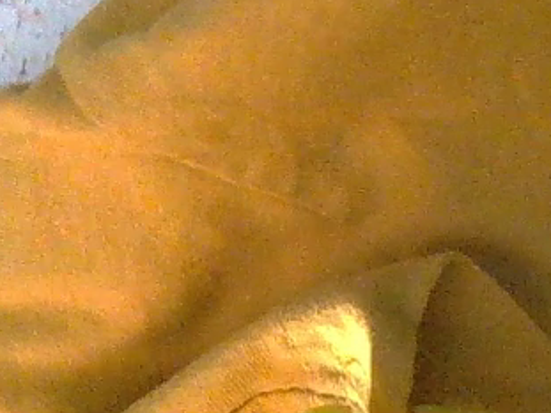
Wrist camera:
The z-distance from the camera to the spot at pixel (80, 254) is 5.2 inches.
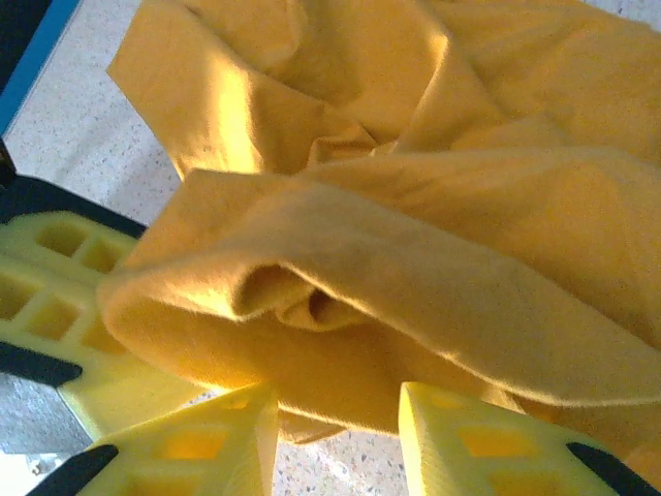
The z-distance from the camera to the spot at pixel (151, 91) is 10.6 inches.
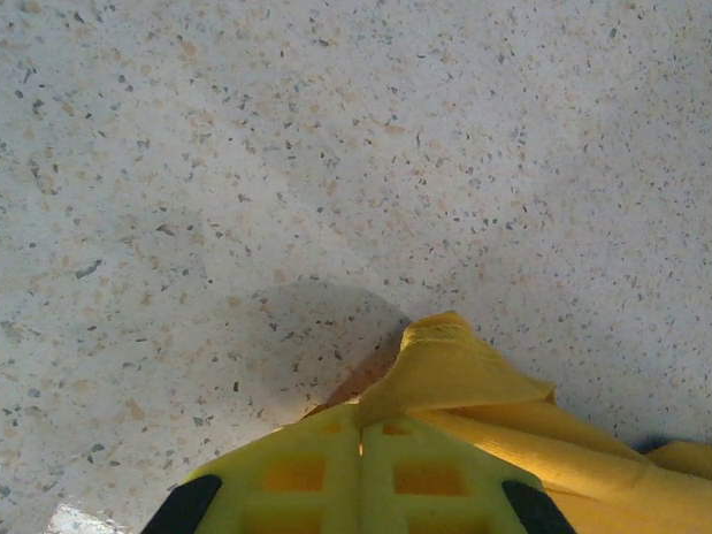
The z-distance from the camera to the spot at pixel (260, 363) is 6.0 inches.
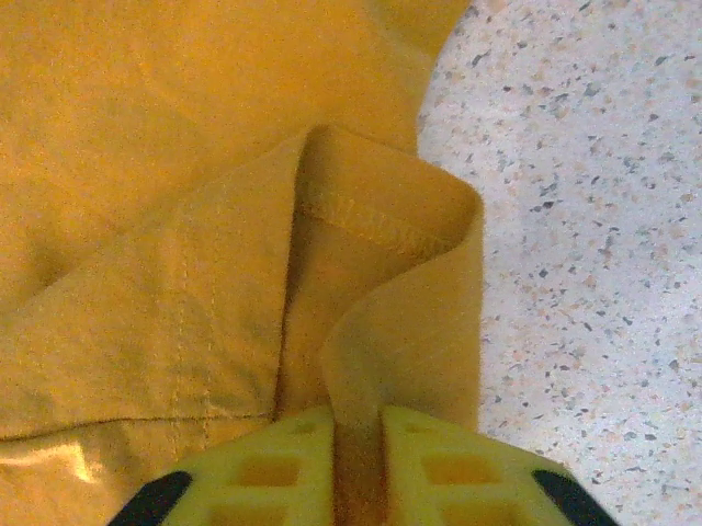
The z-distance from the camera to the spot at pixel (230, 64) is 4.5 inches.
